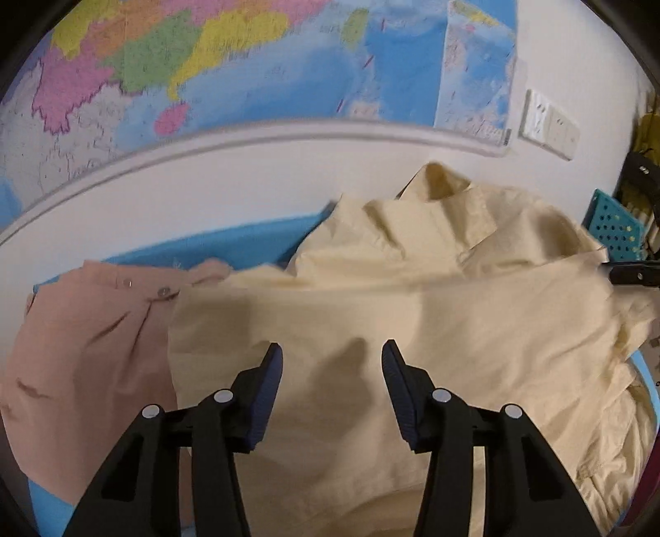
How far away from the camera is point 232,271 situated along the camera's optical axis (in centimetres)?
27.8

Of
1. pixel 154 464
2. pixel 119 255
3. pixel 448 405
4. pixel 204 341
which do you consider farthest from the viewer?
pixel 119 255

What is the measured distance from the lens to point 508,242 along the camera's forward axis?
0.776 feet

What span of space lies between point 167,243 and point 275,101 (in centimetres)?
19.5

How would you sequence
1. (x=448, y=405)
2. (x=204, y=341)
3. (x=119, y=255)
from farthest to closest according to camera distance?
(x=119, y=255) → (x=204, y=341) → (x=448, y=405)

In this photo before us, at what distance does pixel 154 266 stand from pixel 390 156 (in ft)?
1.002

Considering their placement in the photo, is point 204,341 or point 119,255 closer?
point 204,341

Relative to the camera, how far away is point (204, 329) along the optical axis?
139mm

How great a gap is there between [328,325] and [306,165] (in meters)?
0.172

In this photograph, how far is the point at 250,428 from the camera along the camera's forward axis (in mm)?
65

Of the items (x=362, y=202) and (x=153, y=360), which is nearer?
(x=153, y=360)

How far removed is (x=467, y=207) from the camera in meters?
0.249

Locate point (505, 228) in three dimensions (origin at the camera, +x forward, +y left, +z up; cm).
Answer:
(24.1, -20.8, 6.5)

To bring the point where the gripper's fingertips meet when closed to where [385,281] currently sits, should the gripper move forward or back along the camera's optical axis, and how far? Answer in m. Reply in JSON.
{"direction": "forward", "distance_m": 0.100}

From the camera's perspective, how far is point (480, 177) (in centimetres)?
30.2

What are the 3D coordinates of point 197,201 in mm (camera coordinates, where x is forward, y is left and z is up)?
(231, 139, 86)

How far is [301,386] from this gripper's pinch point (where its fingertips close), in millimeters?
31

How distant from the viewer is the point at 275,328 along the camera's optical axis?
0.147 meters

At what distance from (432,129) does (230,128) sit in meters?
0.220

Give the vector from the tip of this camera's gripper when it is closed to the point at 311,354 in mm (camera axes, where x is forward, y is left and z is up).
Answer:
(16, 10, -7)

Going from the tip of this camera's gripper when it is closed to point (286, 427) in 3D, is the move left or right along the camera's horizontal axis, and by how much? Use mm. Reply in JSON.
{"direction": "left", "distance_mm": 24}

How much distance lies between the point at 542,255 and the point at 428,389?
273 mm

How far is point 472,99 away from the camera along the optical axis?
0.212 m

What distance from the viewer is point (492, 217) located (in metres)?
0.252

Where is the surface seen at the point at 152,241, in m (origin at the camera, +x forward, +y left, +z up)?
(0.242, 0.208, 0.049)

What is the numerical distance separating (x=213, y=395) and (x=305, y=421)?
75 mm

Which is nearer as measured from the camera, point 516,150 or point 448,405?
point 448,405
